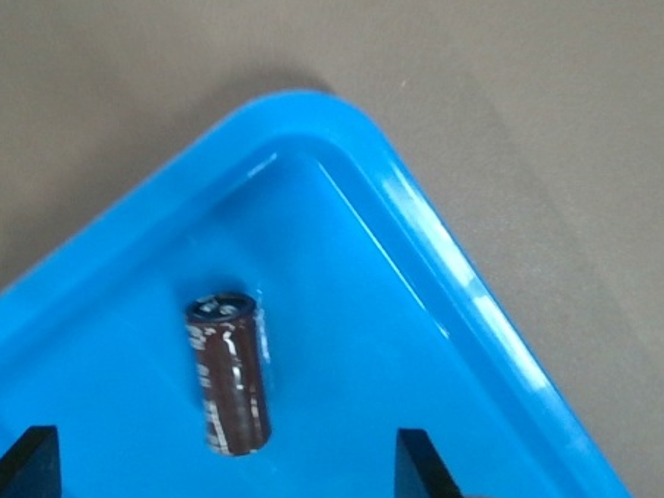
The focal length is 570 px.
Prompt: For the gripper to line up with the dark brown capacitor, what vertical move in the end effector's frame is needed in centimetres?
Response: up by 0.6 centimeters

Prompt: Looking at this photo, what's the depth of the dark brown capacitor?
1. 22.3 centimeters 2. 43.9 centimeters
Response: 1

